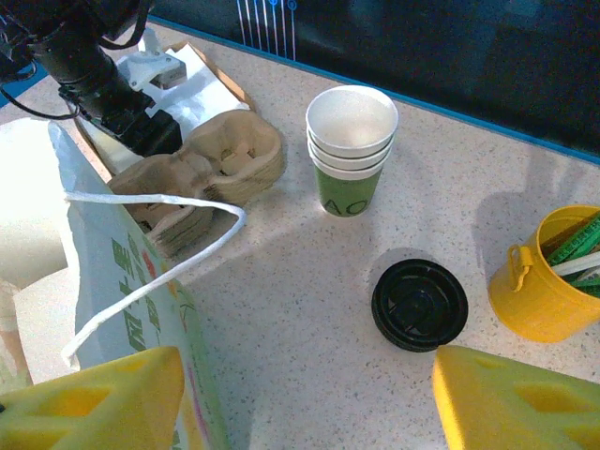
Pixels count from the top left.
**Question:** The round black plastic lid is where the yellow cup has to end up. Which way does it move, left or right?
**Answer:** Left

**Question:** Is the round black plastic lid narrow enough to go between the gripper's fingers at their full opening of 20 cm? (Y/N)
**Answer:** Y

